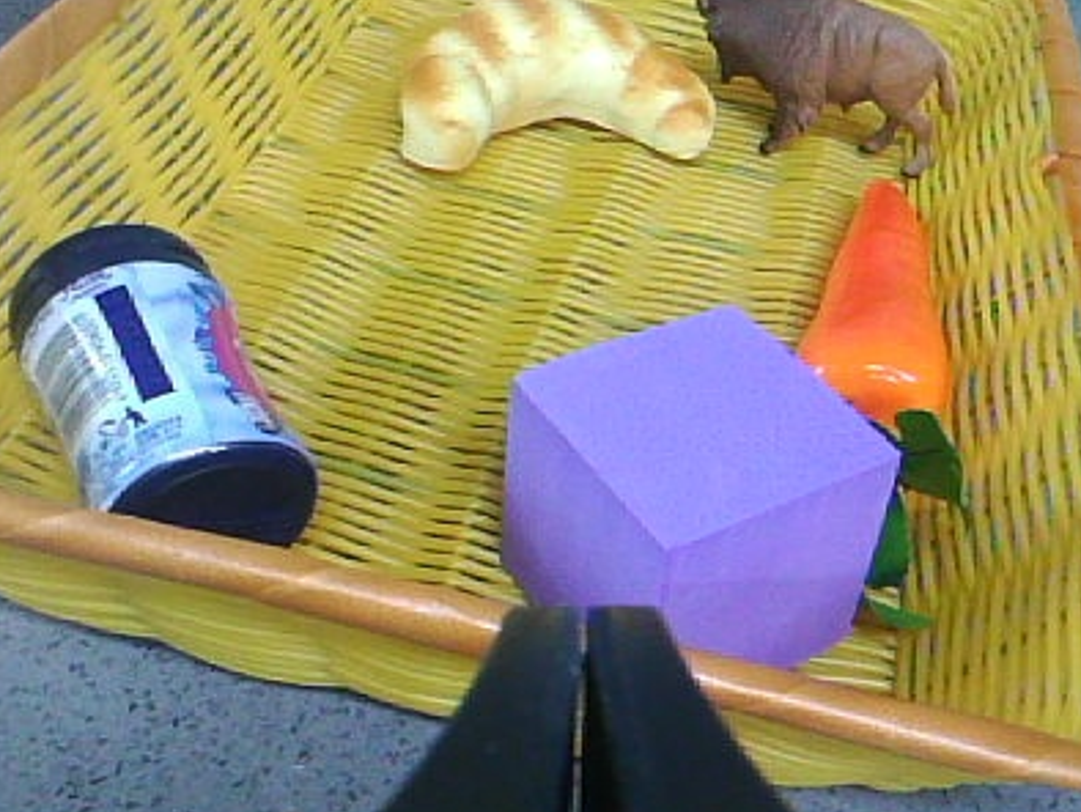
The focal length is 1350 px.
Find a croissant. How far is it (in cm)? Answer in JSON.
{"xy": [530, 53], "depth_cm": 45.1}
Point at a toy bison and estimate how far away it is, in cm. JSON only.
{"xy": [818, 45], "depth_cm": 45.5}
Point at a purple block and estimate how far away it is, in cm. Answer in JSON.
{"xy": [690, 475], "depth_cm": 27.2}
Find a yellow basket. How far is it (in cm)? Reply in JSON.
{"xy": [201, 91], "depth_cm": 40.9}
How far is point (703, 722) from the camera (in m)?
0.09
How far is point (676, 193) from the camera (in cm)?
46.0
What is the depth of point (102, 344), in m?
0.29
